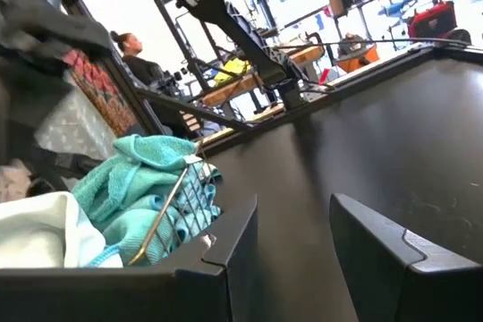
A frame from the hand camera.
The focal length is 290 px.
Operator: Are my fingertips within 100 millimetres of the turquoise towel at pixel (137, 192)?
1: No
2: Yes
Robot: 1
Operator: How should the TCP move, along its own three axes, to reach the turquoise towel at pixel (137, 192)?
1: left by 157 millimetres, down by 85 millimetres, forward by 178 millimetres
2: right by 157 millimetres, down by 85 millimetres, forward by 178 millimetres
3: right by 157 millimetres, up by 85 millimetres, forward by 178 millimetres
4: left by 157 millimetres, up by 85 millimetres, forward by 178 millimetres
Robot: 1
